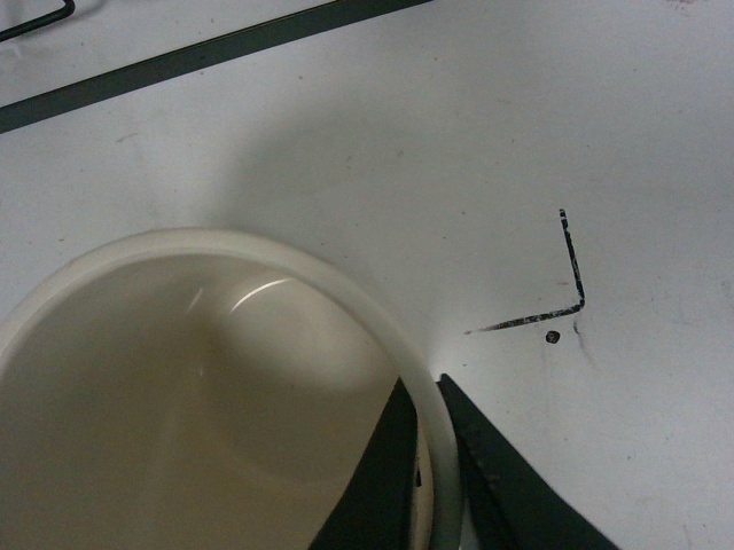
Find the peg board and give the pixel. Not visible
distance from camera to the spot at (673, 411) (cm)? 15.2
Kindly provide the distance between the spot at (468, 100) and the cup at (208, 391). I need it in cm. 13.5
